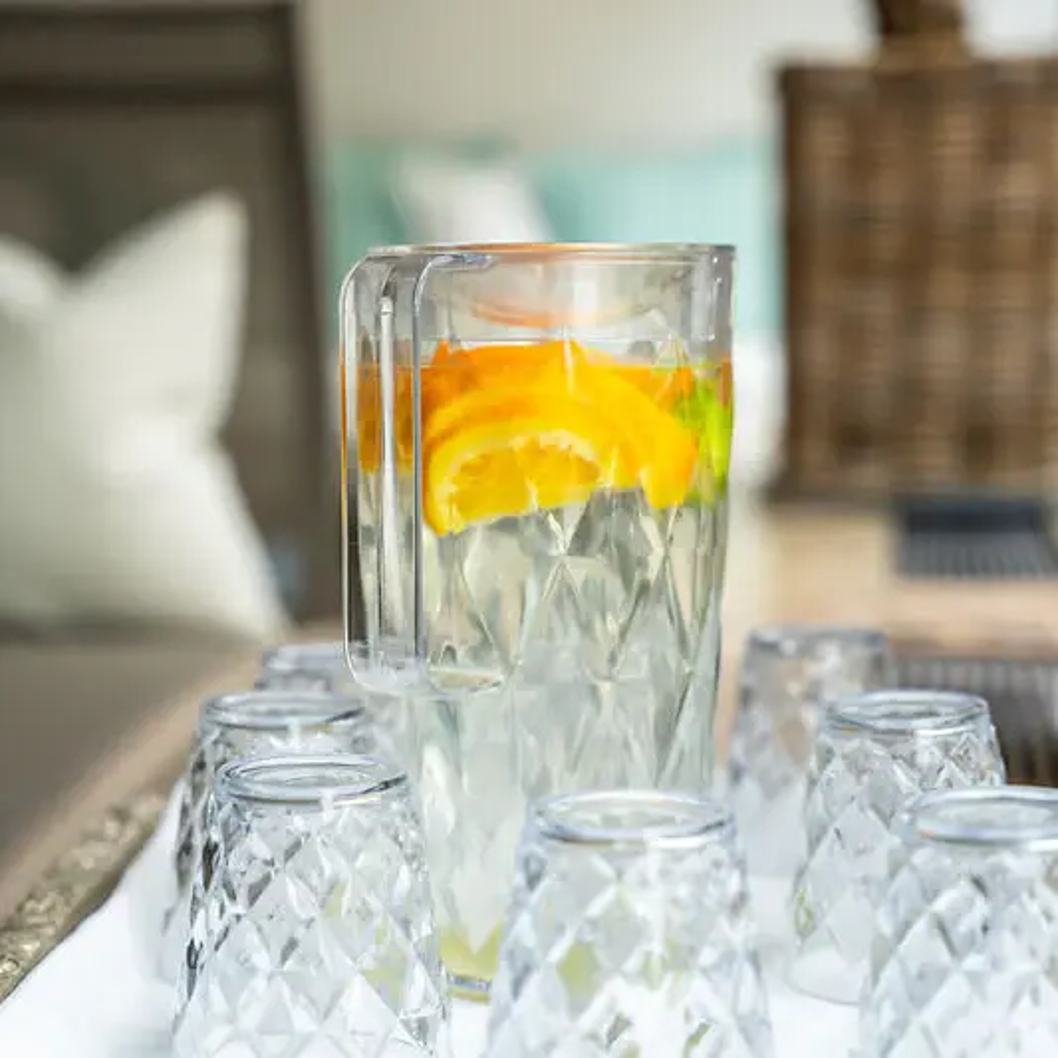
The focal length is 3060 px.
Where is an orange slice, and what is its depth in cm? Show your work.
Pixel: (517, 467)
Opposite edges: (425, 493), (620, 439)
Span in the image = √((620 - 425)² + (493 - 439)²) = 202 px
True span ≈ 6.3 cm
Distance from the camera = focal length · true span / span in the image = 3060 · 6.3 / 202 = 95.4 cm
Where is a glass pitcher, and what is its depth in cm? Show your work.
Pixel: (532, 530)
Opposite edges: (485, 983), (550, 245)
Span in the image = √((550 - 485)² + (983 - 245)²) = 741 px
True span ≈ 23.3 cm
Distance from the camera = focal length · true span / span in the image = 3060 · 23.3 / 741 = 96.2 cm
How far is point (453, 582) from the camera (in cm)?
96.2
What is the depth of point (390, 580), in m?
0.950
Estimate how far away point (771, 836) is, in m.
1.122
